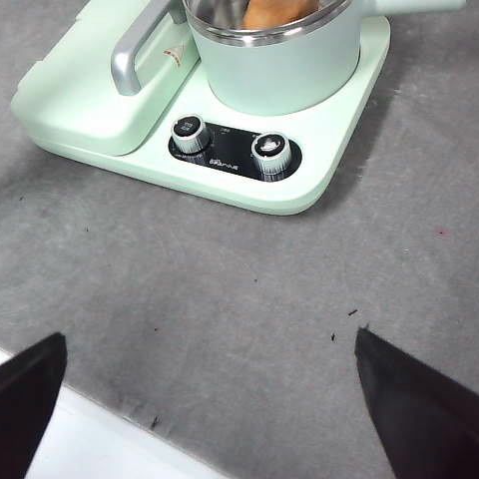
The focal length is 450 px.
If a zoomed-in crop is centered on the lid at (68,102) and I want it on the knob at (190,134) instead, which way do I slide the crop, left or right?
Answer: right
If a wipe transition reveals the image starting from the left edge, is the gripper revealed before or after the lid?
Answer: after
